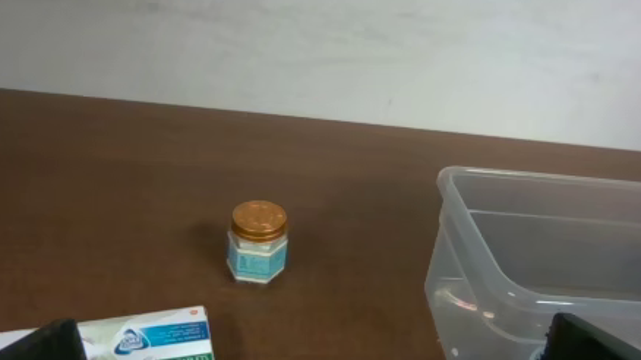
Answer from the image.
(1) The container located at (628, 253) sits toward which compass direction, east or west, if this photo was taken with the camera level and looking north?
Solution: east
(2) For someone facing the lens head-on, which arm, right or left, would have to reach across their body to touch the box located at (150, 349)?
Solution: left
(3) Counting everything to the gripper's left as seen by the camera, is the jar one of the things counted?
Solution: yes
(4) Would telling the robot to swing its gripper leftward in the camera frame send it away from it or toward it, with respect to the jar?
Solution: toward it
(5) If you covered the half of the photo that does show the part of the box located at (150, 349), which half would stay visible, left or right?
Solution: right
